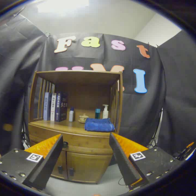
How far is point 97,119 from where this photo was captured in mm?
605

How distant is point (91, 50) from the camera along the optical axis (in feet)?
2.961

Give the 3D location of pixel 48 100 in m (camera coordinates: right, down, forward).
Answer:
(-0.382, 0.018, 0.622)

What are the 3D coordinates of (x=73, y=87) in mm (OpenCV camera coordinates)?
(-225, -112, 816)

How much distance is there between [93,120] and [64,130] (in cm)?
19.9

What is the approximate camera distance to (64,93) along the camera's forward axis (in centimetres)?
70.3

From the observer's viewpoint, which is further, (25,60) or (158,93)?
(158,93)

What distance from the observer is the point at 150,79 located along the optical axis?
897mm

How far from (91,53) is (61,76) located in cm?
55.5

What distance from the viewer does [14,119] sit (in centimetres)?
55.6

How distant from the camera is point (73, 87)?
0.816 m

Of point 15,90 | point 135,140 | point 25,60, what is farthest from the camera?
point 135,140

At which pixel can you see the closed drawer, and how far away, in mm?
(74, 140), 409 mm

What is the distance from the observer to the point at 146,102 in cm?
86.6

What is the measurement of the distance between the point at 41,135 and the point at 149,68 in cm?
130.5

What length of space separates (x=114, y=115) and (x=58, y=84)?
0.604 metres

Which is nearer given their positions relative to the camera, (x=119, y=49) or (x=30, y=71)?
(x=30, y=71)

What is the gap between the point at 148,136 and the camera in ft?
2.830
